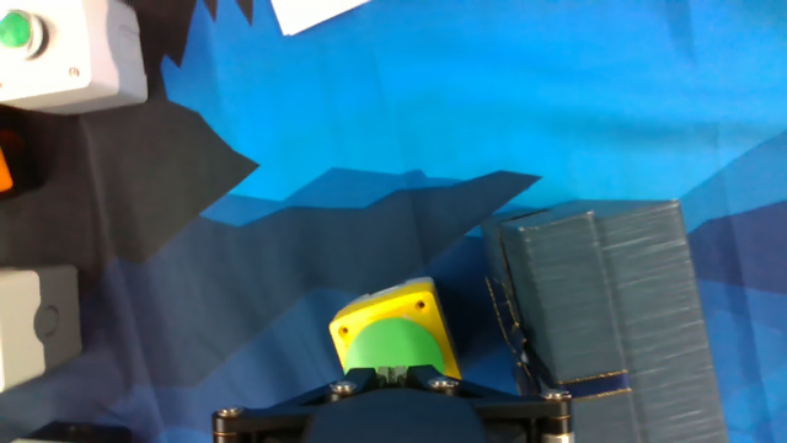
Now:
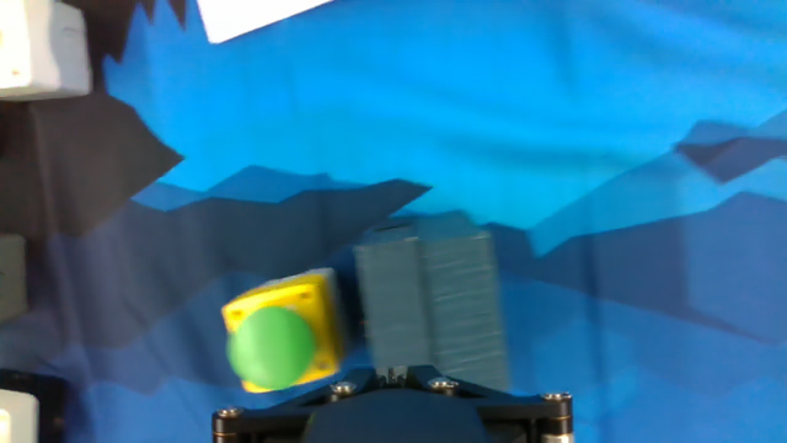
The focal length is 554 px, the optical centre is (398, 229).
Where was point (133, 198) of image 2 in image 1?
[202, 214]
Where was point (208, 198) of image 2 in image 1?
[287, 208]
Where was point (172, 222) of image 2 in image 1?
[247, 237]
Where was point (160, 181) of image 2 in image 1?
[232, 193]
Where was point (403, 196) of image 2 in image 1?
[510, 188]
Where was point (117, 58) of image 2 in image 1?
[177, 61]
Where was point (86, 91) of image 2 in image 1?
[144, 98]
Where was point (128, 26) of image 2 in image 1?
[190, 23]
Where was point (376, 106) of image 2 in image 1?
[474, 90]
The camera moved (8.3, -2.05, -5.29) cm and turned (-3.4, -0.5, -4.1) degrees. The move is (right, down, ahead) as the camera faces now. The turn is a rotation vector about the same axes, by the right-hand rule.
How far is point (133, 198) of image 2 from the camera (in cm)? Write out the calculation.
Match in image 1: (202, 214)
Lens distortion: small
With the camera's turn undone = (202, 214) rotated by (3.4, 0.5, 4.1) degrees = (209, 167)
Disparity in x = 209 - 133 = 76 px
Pixels from centre = 209 - 398 = -189 px
Depth = (focal length * move right - pixels from centre * move ahead) / disparity = (554 * 8.3 - (-189) * (-5.29)) / 76 = (4598.2 - 999.81) / 76 = 3598.39 / 76 = 47.3 cm
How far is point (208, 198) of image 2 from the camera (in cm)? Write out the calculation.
Match in image 1: (287, 208)
Lens distortion: small
With the camera's turn undone = (287, 208) rotated by (3.4, 0.5, 4.1) degrees = (295, 167)
Disparity in x = 295 - 208 = 87 px
Pixels from centre = 295 - 398 = -103 px
Depth = (focal length * move right - pixels from centre * move ahead) / disparity = (554 * 8.3 - (-103) * (-5.29)) / 87 = (4598.2 - 544.87) / 87 = 4053.33 / 87 = 46.6 cm
